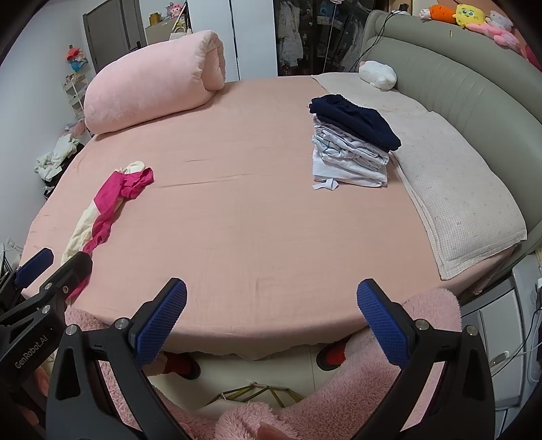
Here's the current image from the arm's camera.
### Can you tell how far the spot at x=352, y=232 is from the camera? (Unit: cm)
39.0 centimeters.

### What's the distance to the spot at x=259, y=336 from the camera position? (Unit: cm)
29.3 centimeters.

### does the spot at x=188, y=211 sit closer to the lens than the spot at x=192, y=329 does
No.

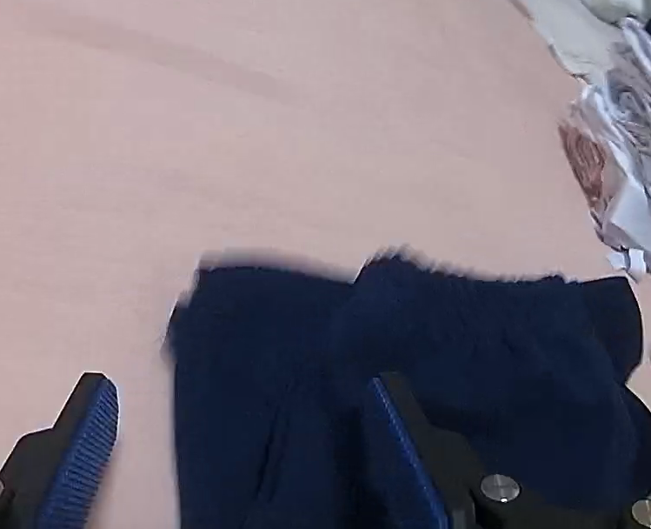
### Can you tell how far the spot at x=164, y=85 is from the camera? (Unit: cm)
21.7 centimeters.

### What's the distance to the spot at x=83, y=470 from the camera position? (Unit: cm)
8.8 centimeters.

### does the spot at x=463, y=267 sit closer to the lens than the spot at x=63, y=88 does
No.

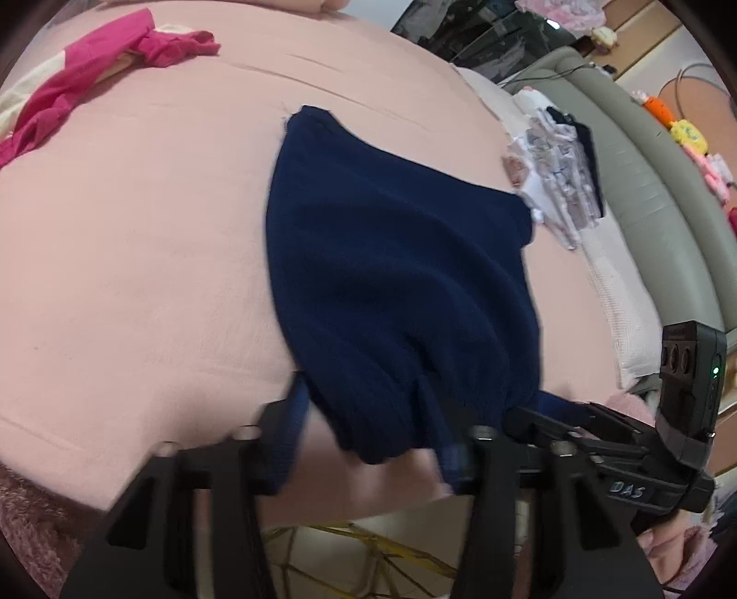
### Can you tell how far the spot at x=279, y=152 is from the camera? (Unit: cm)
16.1 centimeters.

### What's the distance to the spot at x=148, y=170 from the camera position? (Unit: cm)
11.5 centimeters.

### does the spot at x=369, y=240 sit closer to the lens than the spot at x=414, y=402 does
No.

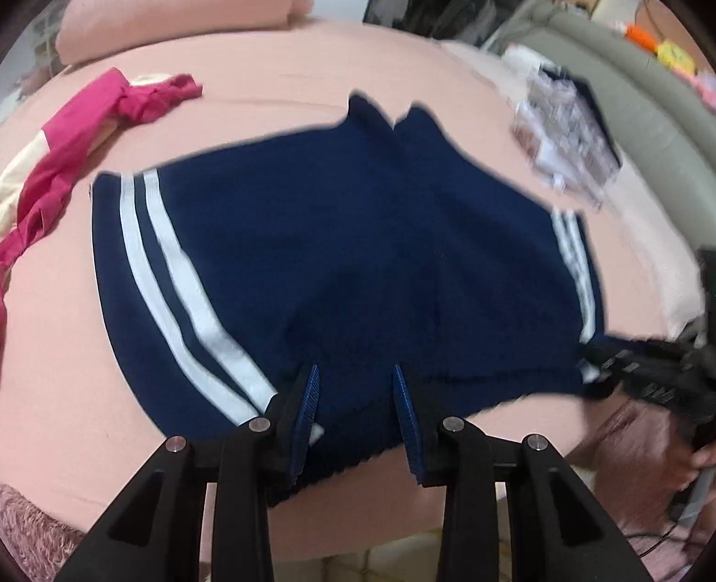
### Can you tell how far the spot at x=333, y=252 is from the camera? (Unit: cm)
15.6 centimeters.

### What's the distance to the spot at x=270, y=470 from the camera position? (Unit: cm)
6.0 centimeters.

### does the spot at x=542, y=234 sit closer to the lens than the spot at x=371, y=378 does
No.

